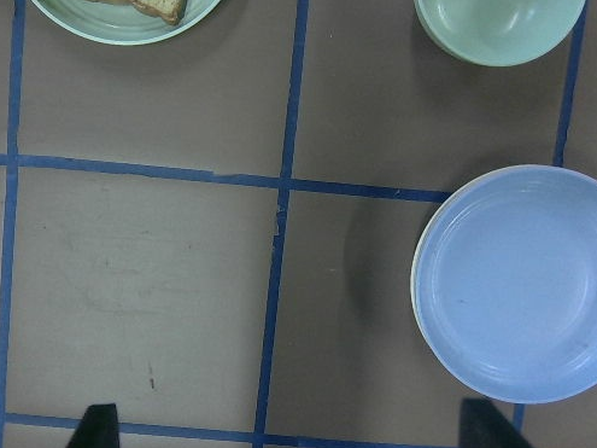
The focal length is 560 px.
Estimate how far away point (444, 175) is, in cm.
50.2
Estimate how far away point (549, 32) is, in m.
0.45
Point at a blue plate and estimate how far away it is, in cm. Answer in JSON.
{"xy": [519, 277], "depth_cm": 50.4}
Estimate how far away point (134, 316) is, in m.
0.51
